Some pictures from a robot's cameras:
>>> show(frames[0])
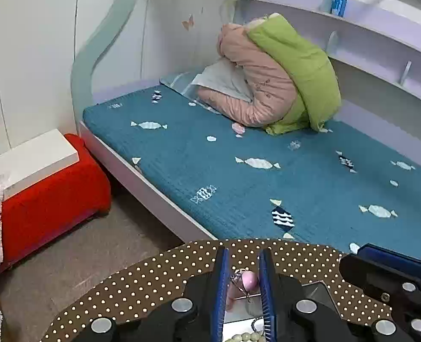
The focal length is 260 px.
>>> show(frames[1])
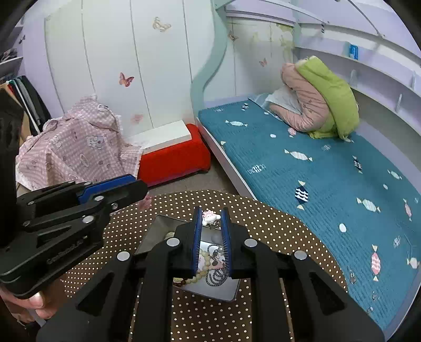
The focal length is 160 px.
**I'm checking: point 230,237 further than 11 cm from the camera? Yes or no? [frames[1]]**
no

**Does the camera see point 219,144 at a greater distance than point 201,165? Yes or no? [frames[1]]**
no

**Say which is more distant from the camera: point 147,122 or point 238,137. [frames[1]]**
Probably point 147,122.

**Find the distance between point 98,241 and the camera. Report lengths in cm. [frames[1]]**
It's roughly 6.7 cm from the lens.

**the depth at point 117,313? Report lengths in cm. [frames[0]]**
23.8 cm.

